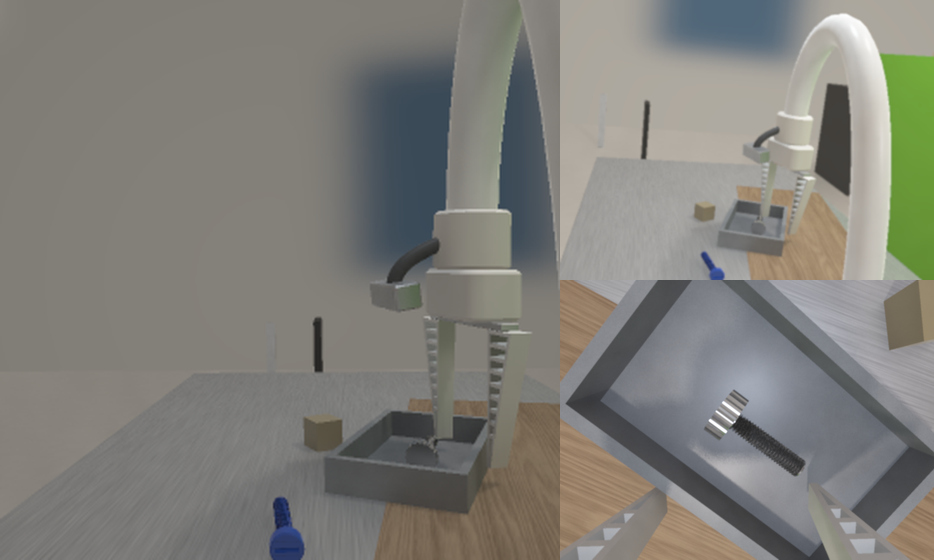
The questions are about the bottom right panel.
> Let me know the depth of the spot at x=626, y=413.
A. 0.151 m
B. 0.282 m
A
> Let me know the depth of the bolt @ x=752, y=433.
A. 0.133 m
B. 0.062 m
A
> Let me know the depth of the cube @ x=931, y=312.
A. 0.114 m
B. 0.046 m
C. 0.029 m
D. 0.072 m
A
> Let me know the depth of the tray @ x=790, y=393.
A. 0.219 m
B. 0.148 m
B
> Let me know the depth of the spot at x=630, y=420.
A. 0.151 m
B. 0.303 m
A
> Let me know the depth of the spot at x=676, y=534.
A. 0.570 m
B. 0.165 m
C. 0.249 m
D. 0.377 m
B
